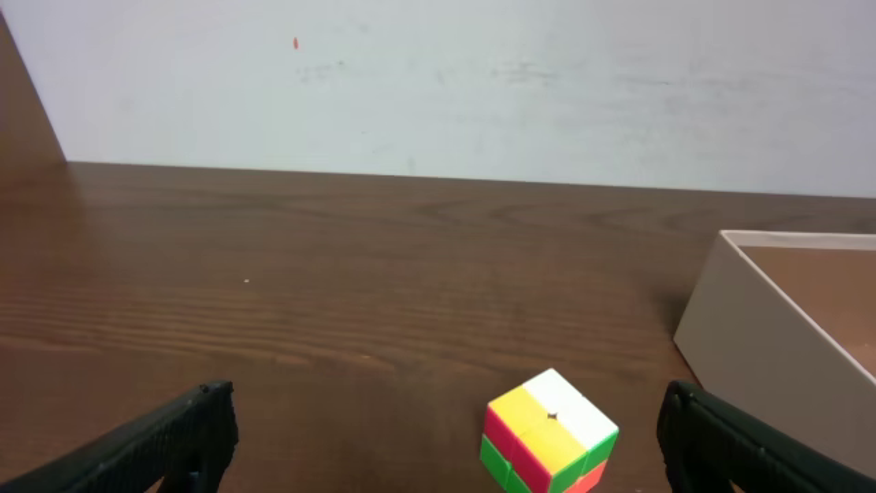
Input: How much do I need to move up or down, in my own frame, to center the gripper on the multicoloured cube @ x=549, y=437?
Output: 0.108 m down.
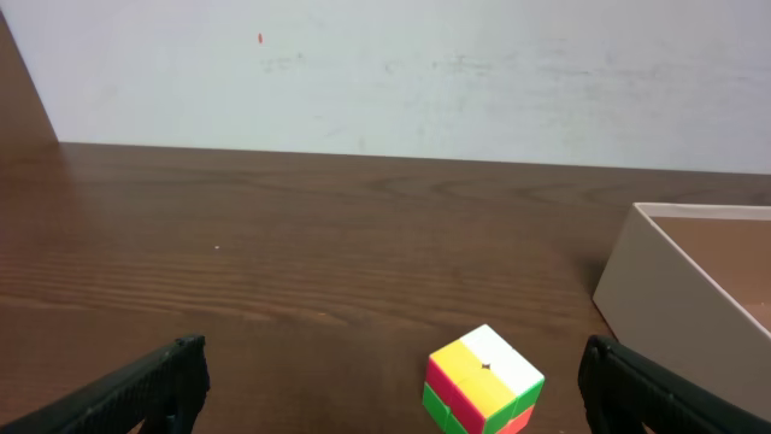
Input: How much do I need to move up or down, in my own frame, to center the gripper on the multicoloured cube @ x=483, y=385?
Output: 0.108 m down.
